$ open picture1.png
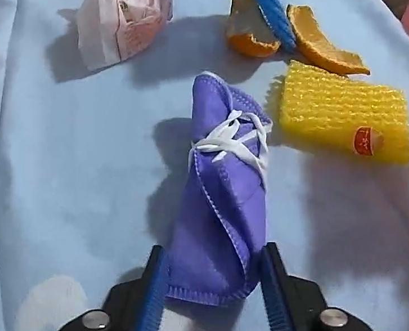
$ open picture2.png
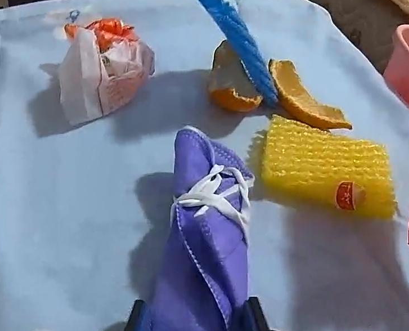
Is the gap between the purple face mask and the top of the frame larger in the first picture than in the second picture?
no

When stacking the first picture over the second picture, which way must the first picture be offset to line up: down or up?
down

